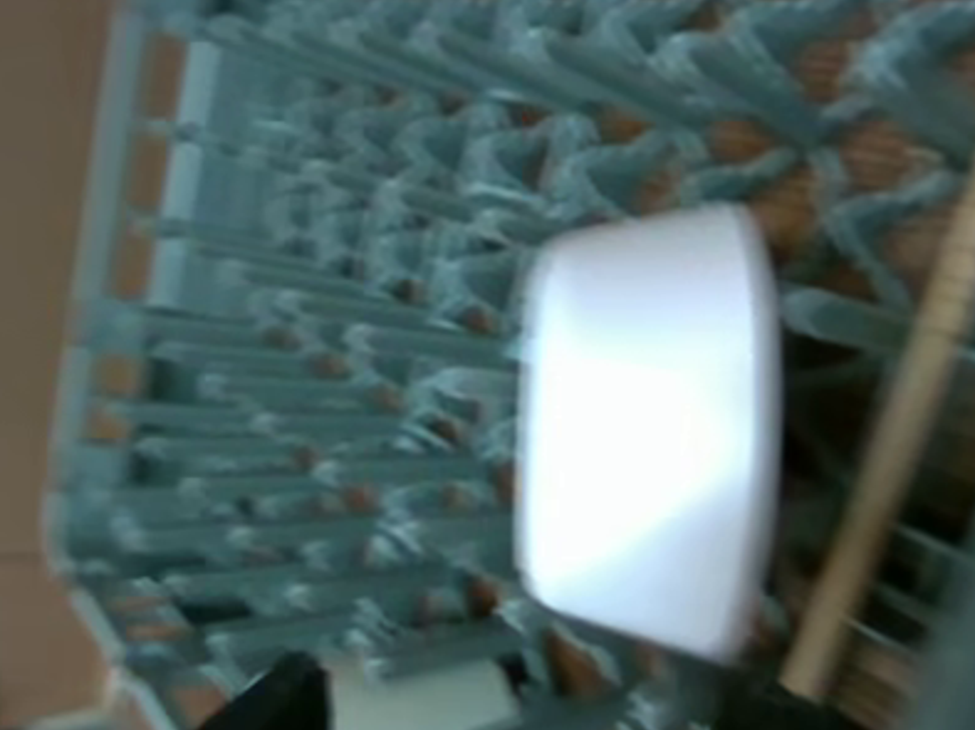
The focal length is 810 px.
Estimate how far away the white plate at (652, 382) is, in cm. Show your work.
Real size ≈ 10.1 cm
Opposite edges: (641, 636), (658, 218)
Size in pixels = sqrt((658 - 641)^2 + (636 - 218)^2) = 418 px
Distance from the camera = focal length * real size / size in pixels = 810 * 10.1 / 418 = 19.6 cm
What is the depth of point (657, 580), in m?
0.188
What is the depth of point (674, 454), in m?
0.187
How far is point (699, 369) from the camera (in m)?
0.184
